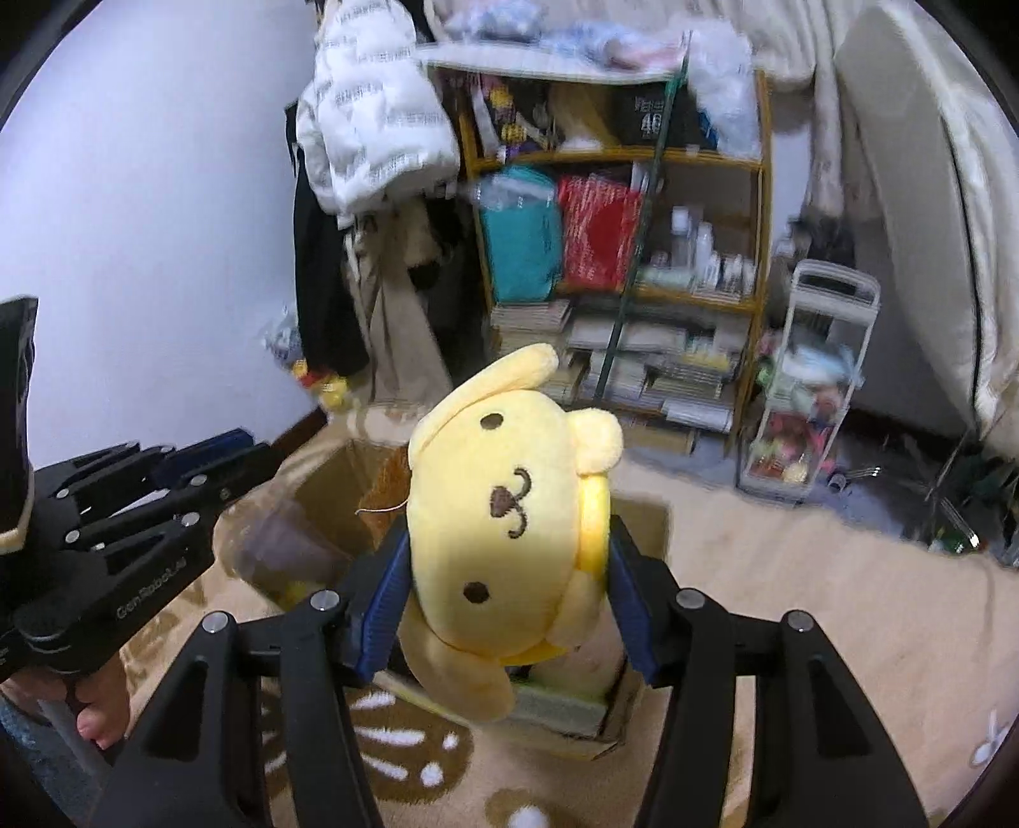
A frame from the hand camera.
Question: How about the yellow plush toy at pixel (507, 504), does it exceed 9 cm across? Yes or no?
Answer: No

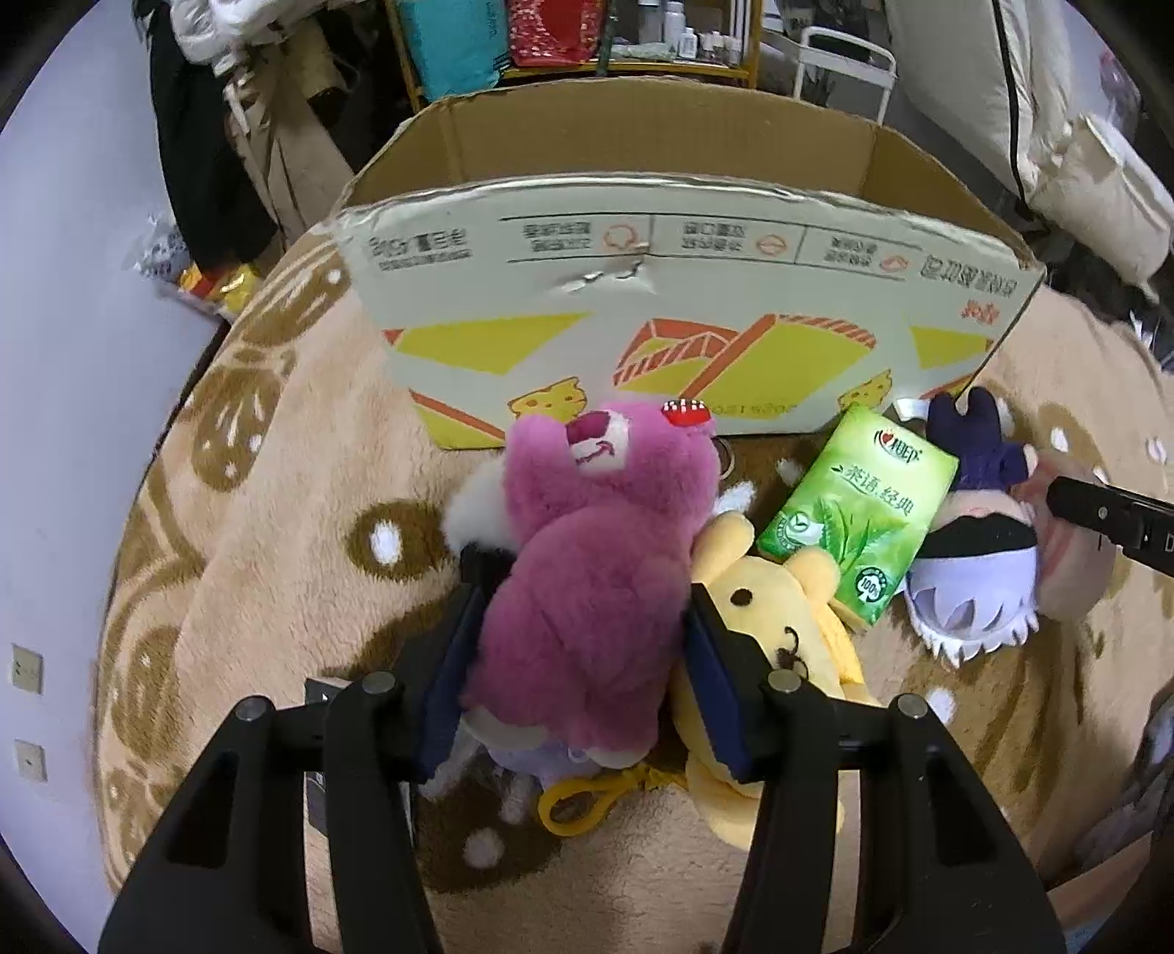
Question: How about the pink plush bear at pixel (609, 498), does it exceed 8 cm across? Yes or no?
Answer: No

